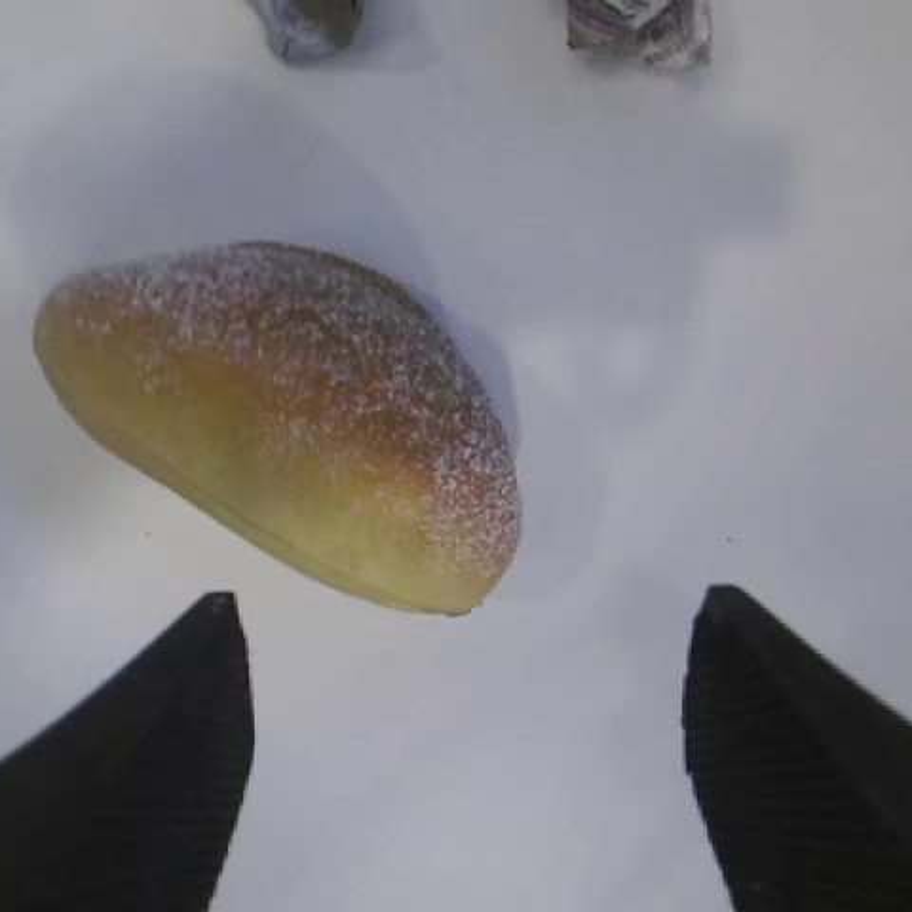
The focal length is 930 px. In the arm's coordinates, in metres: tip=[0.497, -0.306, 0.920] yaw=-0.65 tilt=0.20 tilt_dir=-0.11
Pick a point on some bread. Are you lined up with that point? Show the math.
Bread: at (274, 380)
Where the gripper would land: (400, 443)
Error right in the picture ≈ -0.024 m
Error up in the picture ≈ 0.013 m
Picture right, in the arm's axes = (cos(yaw), sin(yaw)) = (cos(-0.65), sin(-0.65)) = (0.796, -0.605)
Picture up, in the arm's axes = (-sin(yaw), cos(yaw)) = (0.605, 0.796)
Move = error right × picture right + error up × picture up = -0.024 × (0.796, -0.605) + 0.013 × (0.605, 0.796) = (-0.011, 0.025) m
Target = tip + move = (0.497, -0.306) + (-0.011, 0.025) = (0.486, -0.281) m
Length of the move = √((-0.011)² + 0.025²) = 0.027 m
Lined up (within 0.02 m)? 0.027 ≥ 0.02, so no
